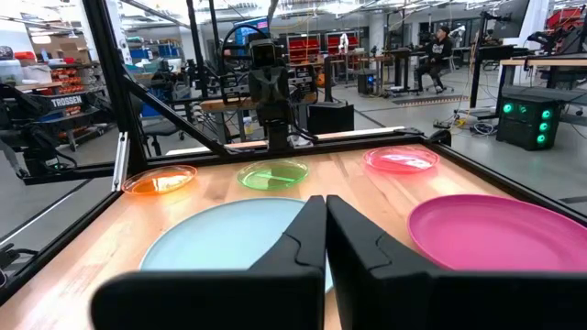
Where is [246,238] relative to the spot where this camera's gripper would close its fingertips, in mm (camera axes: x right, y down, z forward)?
(-75, 83, 303)

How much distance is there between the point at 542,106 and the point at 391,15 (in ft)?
10.724

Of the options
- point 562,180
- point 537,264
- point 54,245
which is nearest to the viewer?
point 537,264

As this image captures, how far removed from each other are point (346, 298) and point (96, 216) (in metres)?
0.611

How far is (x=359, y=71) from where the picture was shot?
5.426m

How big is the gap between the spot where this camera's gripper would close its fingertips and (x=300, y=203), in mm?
378

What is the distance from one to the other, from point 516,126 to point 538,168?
2.229 ft

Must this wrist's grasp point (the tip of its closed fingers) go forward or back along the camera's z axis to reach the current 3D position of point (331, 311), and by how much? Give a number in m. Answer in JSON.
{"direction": "forward", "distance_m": 0.187}

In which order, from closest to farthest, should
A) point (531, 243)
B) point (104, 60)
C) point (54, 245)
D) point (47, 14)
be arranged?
point (531, 243), point (54, 245), point (104, 60), point (47, 14)

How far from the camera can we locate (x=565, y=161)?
2.704 metres

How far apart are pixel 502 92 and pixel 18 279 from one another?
4.073 metres

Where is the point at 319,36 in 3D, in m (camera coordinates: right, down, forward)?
(0.450, -2.196, 5.035)

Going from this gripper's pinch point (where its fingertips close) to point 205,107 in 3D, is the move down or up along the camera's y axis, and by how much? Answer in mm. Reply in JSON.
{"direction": "up", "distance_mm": 437}

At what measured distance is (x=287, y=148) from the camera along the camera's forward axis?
0.760 meters

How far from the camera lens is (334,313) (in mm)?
294

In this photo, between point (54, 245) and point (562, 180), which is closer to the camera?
point (54, 245)

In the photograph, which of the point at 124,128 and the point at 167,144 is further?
the point at 167,144

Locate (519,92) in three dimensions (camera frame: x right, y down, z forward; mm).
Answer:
(2457, -798, 3198)

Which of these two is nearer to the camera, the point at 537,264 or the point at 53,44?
the point at 537,264

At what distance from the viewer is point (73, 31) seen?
15.714 ft

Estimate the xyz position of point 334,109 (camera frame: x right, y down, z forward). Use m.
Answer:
(0.392, -0.535, 2.839)

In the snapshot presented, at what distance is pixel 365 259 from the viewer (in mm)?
63

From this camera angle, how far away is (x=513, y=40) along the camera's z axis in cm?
347.6

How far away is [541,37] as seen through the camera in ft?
10.160

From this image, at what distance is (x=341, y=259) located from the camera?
82 mm

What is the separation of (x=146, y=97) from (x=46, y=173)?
34.1cm

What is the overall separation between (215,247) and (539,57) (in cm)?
375.1
